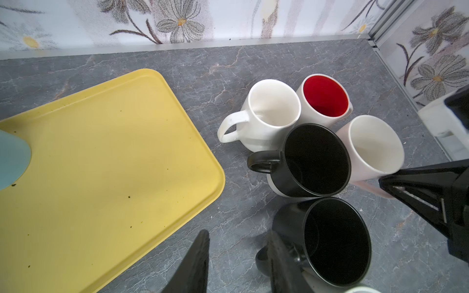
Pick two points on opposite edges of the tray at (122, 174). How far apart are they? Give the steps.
True span: about 26.9 cm
Edge pixels: (62, 98), (125, 269)
Apparent span = sqrt((125 - 62)^2 + (269 - 98)^2) = 182 px
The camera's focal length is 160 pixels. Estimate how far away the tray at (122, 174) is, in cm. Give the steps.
Depth = focal length * true span / apparent span = 160 * 26.9 / 182 = 23.6 cm
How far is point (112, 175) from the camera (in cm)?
24.6
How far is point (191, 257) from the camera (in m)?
0.07
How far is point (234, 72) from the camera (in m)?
0.36
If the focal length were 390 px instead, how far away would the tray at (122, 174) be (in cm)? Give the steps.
Depth = focal length * true span / apparent span = 390 * 26.9 / 182 = 57.6 cm
